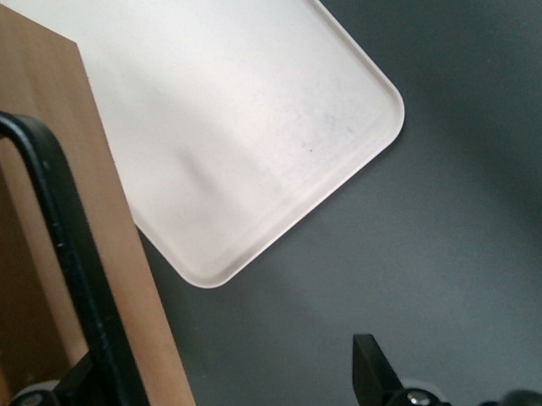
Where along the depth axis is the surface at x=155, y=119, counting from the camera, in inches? About 15.0 in from the camera.
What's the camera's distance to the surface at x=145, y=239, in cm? It's about 40.0 cm away.
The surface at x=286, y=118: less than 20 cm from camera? no
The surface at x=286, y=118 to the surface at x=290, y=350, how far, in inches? It's about 9.2 in.
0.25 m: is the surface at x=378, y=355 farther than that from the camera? no
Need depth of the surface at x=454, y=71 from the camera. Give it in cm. Close to 34.2 cm.
